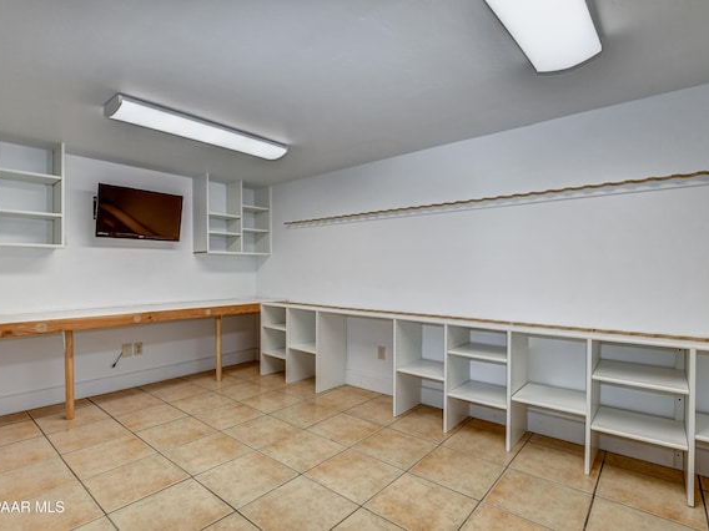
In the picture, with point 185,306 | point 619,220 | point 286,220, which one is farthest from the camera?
point 286,220

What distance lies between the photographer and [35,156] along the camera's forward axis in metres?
3.46

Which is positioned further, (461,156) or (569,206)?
(461,156)

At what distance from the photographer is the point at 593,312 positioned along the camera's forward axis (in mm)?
2831

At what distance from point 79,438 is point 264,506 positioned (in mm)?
1760

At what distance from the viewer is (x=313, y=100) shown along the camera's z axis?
100 inches

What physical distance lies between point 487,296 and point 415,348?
0.83m

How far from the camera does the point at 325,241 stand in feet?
14.9

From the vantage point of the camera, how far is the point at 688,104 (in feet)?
8.28

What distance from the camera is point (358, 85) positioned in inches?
93.3

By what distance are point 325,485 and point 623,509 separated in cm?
162

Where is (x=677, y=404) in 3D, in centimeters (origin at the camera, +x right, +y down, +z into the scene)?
(206, 89, 261)

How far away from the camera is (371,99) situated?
256 centimetres

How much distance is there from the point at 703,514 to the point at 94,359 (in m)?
4.74

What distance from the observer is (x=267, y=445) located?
9.26 feet

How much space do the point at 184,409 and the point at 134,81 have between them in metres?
2.68

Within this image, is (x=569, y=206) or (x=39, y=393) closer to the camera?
(x=569, y=206)

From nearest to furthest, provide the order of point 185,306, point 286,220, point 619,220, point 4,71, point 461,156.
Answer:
1. point 4,71
2. point 619,220
3. point 461,156
4. point 185,306
5. point 286,220

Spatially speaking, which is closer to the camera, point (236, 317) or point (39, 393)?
point (39, 393)

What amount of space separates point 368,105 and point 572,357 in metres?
2.32

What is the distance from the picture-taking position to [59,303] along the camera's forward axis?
362 cm

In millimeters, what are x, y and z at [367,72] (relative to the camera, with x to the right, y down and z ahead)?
(70, -1077, 2220)

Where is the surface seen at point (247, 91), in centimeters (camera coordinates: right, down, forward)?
(-65, -106, 240)
